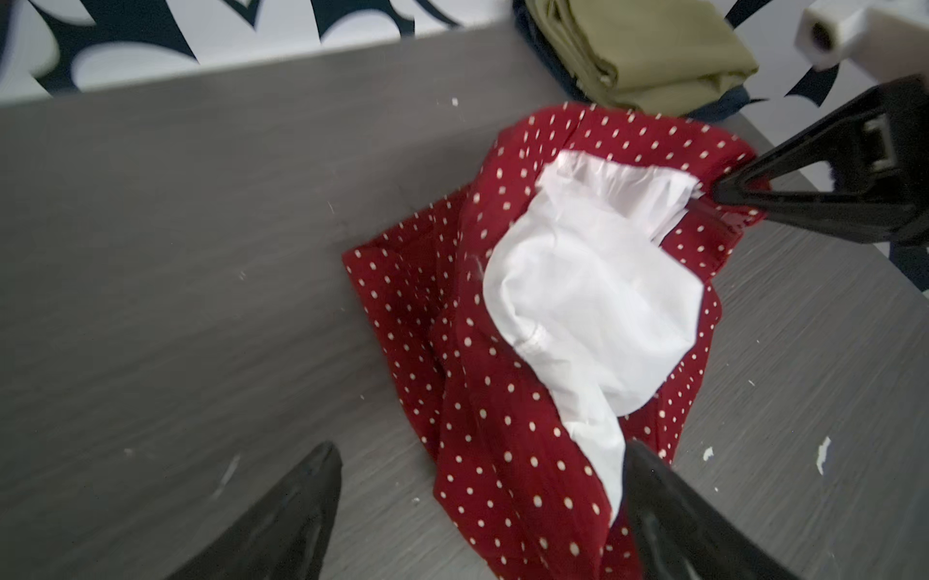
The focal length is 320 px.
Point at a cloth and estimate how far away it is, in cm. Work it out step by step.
Pixel: (656, 55)
Edges: (559, 58), (753, 58)
Apparent size = 753 - 559 = 194 px
Physical size: about 21.5 cm
Distance = focal length * physical size / apparent size = 320 * 21.5 / 194 = 35.5 cm
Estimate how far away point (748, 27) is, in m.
0.472
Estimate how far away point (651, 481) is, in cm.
7.9
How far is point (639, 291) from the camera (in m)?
0.159
